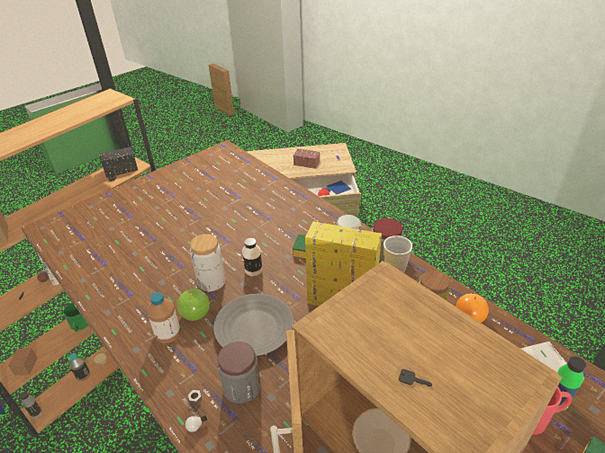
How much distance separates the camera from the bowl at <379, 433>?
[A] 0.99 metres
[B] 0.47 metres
[A]
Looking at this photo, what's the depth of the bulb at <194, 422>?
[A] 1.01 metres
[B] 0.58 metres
[A]
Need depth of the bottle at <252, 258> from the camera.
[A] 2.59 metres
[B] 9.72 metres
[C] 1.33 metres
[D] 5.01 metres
[C]
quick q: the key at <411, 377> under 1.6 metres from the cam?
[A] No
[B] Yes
[B]
